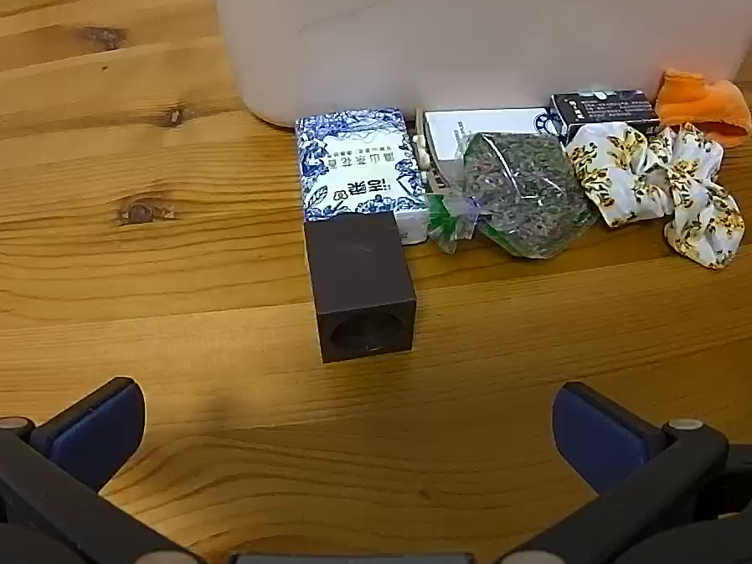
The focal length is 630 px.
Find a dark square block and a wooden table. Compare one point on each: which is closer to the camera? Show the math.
Dark square block: at (361, 286), depth ≈ 20.1 cm
Wooden table: at (14, 157), depth ≈ 29.4 cm
Comparison: 20.1 < 29.4
Answer: dark square block
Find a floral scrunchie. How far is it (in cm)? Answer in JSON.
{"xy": [660, 183], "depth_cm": 24.1}
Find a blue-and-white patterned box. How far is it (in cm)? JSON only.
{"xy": [361, 173], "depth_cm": 24.6}
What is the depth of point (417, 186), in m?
0.241
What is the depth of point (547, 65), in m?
0.276
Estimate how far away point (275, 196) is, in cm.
27.0
